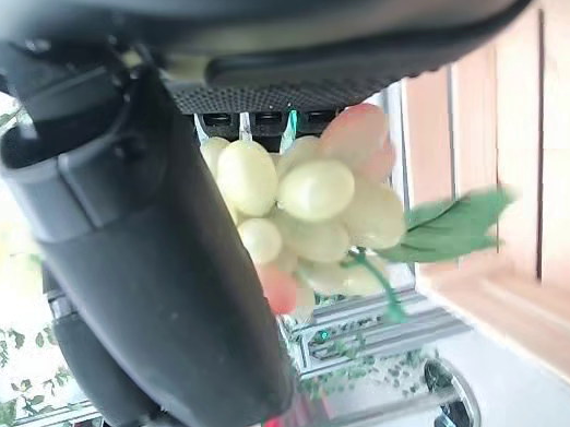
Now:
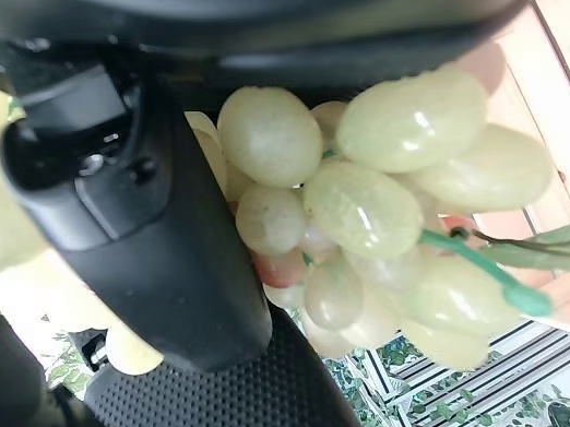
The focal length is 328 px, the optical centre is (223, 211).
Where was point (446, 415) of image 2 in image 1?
[339, 350]
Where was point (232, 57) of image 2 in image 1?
on the gripper
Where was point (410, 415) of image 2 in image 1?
[310, 344]
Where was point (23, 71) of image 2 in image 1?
on the gripper
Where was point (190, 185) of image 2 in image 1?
on the gripper
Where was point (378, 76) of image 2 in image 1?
on the gripper
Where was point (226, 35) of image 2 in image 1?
on the gripper
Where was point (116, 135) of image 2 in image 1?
moved
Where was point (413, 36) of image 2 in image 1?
on the gripper
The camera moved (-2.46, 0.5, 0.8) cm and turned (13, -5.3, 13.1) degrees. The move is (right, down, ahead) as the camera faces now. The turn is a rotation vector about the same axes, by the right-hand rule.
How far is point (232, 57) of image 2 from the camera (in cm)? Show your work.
Match in image 1: it moves with the camera, so can't triangulate
Depth by eye ≈ 5.6 cm
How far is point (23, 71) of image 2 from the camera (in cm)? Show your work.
Match in image 1: it moves with the camera, so can't triangulate
Depth by eye ≈ 5.3 cm
